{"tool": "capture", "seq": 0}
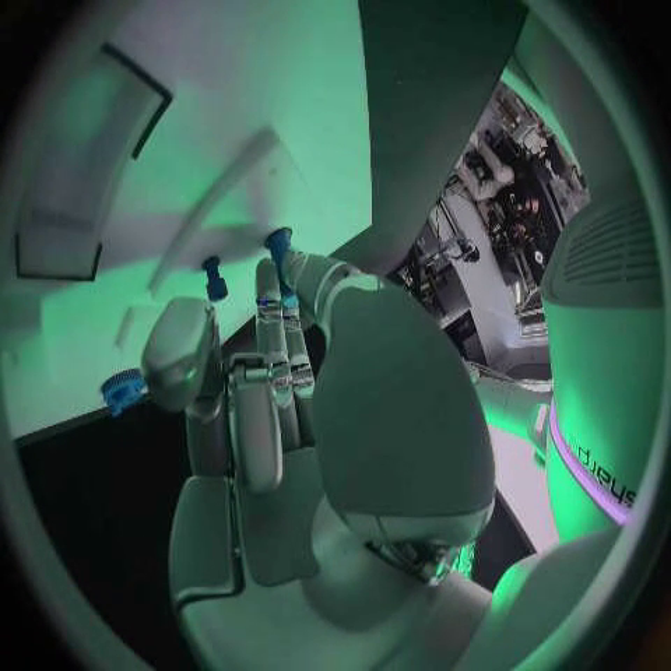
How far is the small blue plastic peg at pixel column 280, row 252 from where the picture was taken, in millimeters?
Roughly 119 mm from the viewpoint.

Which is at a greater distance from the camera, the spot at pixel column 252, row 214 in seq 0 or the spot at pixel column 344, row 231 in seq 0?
That's the spot at pixel column 344, row 231 in seq 0.

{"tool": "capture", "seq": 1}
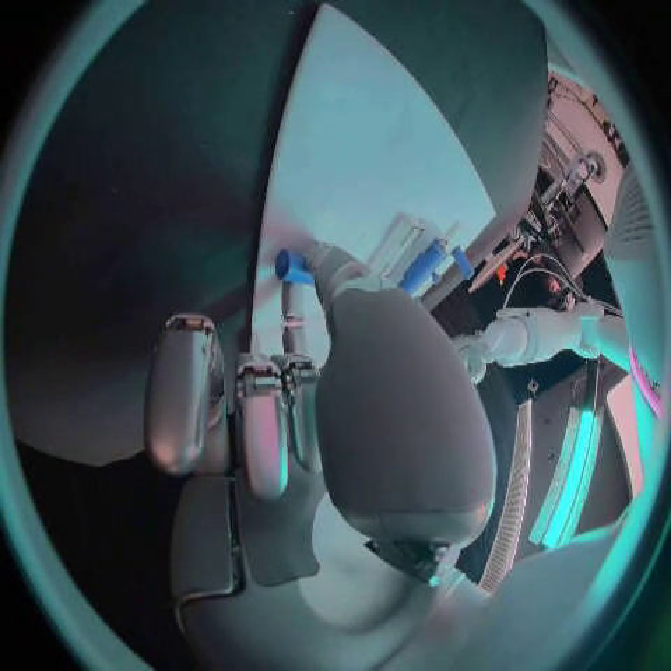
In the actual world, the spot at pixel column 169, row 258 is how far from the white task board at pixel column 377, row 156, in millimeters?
roughly 121 mm

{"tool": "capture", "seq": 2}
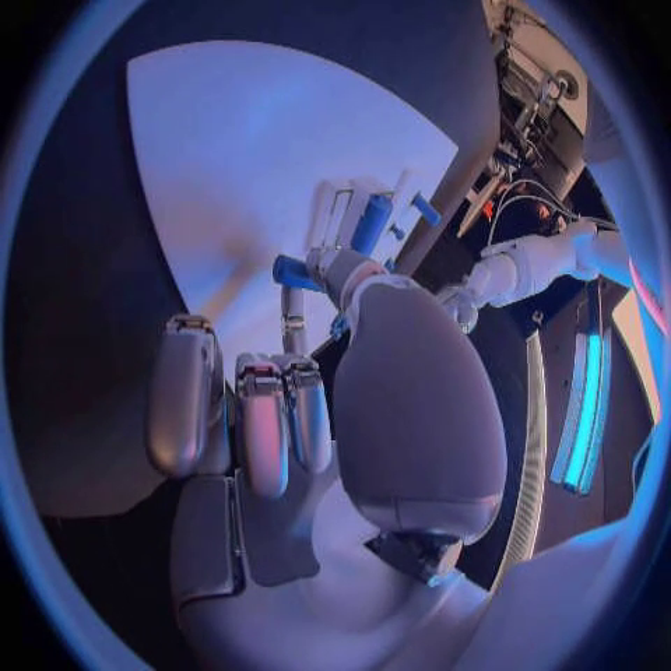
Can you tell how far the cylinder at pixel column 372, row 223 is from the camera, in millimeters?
I'd say 155 mm.

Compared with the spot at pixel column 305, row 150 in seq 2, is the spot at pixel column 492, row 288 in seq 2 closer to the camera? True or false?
False

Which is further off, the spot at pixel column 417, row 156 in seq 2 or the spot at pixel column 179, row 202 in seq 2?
The spot at pixel column 417, row 156 in seq 2 is further.

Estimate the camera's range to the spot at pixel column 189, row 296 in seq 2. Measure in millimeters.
Looks like 105 mm.

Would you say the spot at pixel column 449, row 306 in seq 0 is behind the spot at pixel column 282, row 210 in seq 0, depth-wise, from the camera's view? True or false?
True

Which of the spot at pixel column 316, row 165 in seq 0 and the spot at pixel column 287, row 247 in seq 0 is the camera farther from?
It's the spot at pixel column 287, row 247 in seq 0.

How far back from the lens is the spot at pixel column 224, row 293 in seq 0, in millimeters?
The camera is 106 mm from the spot at pixel column 224, row 293 in seq 0.

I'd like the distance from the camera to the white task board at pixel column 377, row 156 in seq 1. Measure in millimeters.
88 mm.

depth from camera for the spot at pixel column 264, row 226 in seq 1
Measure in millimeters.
Depth: 91 mm.

